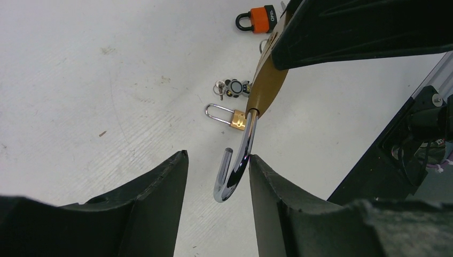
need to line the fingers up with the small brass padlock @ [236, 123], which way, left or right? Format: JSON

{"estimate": "right"}

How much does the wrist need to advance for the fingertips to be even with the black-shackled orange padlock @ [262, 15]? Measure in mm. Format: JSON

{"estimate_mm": 332}

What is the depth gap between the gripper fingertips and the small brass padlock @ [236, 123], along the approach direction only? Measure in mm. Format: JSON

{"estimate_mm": 174}

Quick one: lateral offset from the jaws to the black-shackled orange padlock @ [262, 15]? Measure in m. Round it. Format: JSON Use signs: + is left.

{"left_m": -0.07}

